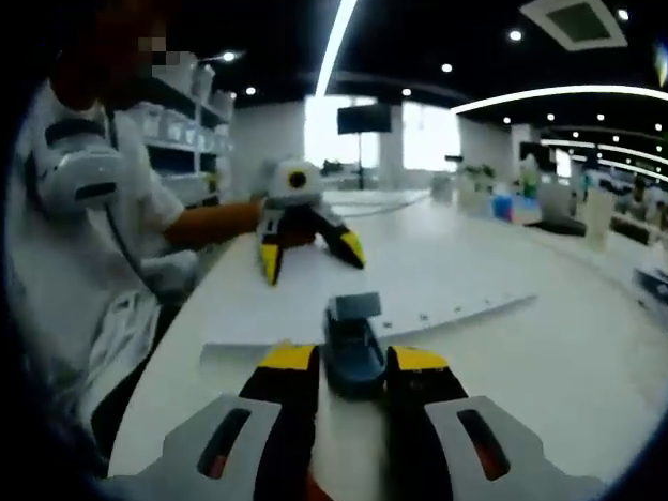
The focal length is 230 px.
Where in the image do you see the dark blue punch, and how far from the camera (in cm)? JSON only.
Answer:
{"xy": [351, 346], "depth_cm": 11.4}

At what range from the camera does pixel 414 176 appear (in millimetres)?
4414

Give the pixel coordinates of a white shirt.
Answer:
(90, 241)

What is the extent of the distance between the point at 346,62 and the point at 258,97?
6.561 feet

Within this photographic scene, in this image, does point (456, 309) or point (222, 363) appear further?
point (456, 309)

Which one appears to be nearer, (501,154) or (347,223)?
(347,223)

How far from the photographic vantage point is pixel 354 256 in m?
0.249

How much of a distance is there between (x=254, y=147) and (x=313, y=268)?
470.1 cm

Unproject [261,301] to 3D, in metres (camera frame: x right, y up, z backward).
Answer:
(-0.064, -0.045, -0.191)

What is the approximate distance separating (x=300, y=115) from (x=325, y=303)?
15.691 ft

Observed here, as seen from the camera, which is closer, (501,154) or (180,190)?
(180,190)

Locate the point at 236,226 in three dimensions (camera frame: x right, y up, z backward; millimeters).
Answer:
(-191, 45, -412)

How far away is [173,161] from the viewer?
165.2 centimetres

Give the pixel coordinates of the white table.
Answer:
(593, 359)

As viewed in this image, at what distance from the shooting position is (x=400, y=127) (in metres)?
4.163

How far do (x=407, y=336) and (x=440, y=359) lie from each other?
57 millimetres

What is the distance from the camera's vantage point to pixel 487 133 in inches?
159.36

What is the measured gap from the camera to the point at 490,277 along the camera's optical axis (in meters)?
0.202

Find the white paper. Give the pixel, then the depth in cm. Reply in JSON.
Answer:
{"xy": [422, 275], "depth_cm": 22.4}

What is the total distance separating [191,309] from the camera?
17.3cm

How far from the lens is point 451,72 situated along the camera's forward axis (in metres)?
2.663
